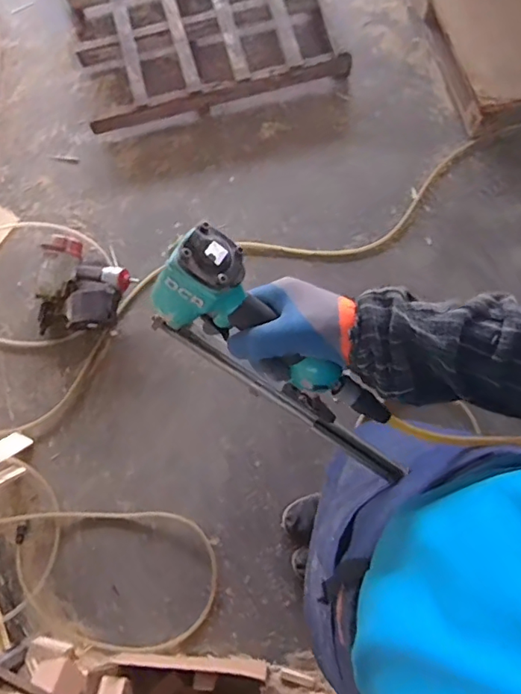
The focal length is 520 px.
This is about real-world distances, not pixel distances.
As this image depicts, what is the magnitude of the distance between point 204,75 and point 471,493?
6.119 ft

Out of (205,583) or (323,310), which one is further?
(205,583)

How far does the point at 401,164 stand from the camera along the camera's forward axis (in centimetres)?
176.8

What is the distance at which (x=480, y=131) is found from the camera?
5.672 feet

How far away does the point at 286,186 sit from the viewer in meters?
1.755

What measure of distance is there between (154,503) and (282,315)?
1208mm

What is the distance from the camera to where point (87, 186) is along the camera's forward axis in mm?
1759

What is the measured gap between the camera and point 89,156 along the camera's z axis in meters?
1.788

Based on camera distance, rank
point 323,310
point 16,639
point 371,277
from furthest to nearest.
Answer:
point 371,277 → point 16,639 → point 323,310

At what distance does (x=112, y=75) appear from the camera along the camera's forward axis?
182.8cm

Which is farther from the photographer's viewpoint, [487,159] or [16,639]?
[487,159]

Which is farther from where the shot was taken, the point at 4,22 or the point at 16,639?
the point at 4,22

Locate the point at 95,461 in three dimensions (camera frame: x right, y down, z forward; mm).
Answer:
(-480, 334, 1506)

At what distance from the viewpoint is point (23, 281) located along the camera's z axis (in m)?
1.655

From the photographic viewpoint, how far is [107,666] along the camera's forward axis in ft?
4.167

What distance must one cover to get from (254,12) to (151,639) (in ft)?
6.704

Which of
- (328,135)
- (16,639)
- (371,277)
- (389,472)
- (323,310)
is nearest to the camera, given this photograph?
(323,310)

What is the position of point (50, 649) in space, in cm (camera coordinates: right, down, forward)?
(-54.9, 79.1, 135.0)

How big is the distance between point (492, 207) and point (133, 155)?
1.223 meters

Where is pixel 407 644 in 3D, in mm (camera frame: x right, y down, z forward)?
(100, 203, 352)

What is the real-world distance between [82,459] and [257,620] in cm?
66.6

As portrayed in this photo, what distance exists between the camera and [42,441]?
1.487 metres

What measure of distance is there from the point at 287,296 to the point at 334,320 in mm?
52
